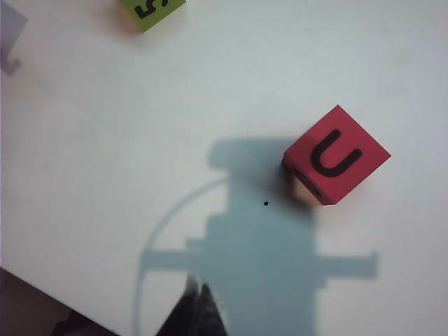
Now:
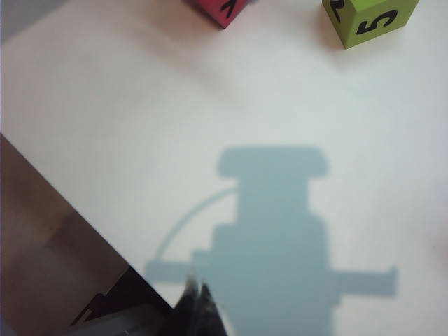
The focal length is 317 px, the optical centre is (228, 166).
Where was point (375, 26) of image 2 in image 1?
[154, 8]
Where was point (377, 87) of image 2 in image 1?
[174, 59]
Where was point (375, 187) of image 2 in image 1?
[186, 142]
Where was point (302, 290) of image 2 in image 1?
[145, 243]
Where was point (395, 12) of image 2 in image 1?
out of view
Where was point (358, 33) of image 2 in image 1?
[141, 17]
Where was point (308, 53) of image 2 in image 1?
[114, 42]
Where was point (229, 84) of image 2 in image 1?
[52, 84]
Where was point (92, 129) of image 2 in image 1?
out of view
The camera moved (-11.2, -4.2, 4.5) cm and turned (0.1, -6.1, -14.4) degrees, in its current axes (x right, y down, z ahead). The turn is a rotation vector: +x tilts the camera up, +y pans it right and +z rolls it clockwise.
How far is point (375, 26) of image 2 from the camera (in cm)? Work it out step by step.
Match in image 1: (154, 8)
Lens distortion: small
Without the rotation = (154, 8) rotated by (-0.1, 6.1, 14.4) degrees = (229, 2)
Shift in x = 229 - 375 = -146 px
Pixels from centre = 229 - 228 = 1 px
Depth = (focal length × move right - pixels from centre × move ahead) / shift = (317 × (-11.2) - 1 × 4.5) / (-146) = (-3550.4 - 4.5) / (-146) = -3554.9 / (-146) = 24.3 cm
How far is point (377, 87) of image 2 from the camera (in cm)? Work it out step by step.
Match in image 1: (174, 59)
Lens distortion: small
Without the rotation = (174, 59) rotated by (-0.1, 6.1, 14.4) degrees = (236, 55)
Shift in x = 236 - 377 = -141 px
Pixels from centre = 236 - 228 = 8 px
Depth = (focal length × move right - pixels from centre × move ahead) / shift = (317 × (-11.2) - 8 × 4.5) / (-141) = (-3550.4 - 36) / (-141) = -3586.4 / (-141) = 25.4 cm
